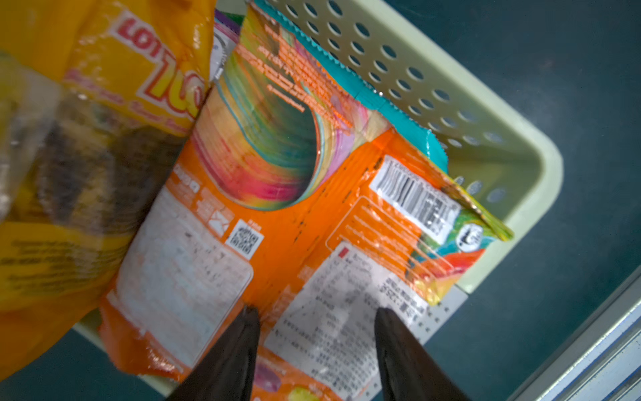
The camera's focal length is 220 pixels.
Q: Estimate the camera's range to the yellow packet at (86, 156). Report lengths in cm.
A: Approximately 8.4 cm.
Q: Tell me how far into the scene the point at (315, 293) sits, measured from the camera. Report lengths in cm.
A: Approximately 10.1 cm.
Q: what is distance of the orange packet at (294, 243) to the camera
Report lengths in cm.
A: Approximately 10.2 cm.
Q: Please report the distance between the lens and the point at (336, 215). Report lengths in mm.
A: Approximately 99 mm.
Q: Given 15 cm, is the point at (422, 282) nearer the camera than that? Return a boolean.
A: True
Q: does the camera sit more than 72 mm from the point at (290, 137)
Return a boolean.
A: True
